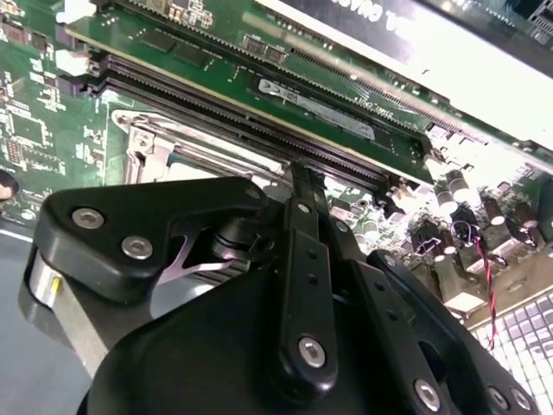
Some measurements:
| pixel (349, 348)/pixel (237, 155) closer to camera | pixel (349, 348) |
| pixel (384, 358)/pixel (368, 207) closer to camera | pixel (384, 358) |
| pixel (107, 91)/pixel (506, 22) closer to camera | pixel (506, 22) |
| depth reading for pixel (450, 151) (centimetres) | 15.4 |
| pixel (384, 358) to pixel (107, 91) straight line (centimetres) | 15.1 |
